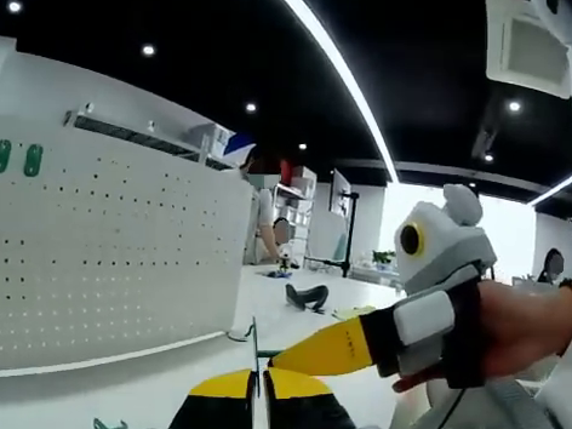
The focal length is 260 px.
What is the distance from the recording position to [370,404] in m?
0.33

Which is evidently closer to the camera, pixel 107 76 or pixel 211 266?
pixel 211 266

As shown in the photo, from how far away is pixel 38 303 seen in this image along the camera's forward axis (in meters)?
0.21

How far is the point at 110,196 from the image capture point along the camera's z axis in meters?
0.32

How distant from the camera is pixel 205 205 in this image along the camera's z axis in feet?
1.61

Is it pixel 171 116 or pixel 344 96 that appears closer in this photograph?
pixel 171 116

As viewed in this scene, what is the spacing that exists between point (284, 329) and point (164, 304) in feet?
1.23

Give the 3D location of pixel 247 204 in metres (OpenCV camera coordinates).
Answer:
(-0.091, -0.025, 0.608)

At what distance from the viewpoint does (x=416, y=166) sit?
487.8 cm

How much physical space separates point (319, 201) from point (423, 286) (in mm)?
5876

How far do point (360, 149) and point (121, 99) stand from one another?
436.7cm

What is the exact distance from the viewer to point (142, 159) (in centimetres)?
36.3

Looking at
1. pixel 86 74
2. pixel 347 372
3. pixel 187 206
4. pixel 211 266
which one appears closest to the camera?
pixel 347 372

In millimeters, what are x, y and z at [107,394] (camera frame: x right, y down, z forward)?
(-244, 244, 223)

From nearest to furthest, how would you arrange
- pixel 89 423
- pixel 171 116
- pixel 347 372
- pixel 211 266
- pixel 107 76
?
pixel 347 372, pixel 89 423, pixel 211 266, pixel 107 76, pixel 171 116

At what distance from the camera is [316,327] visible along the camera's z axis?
72.0 cm

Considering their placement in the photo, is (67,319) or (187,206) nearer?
(67,319)

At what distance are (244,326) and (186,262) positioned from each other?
284 mm

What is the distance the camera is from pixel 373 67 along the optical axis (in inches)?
99.82

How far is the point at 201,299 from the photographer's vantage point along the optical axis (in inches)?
19.50

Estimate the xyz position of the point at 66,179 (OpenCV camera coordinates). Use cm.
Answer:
(-29.6, -6.1, 25.4)

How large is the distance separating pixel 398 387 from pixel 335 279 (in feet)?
5.66

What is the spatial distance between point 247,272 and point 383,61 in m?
2.65
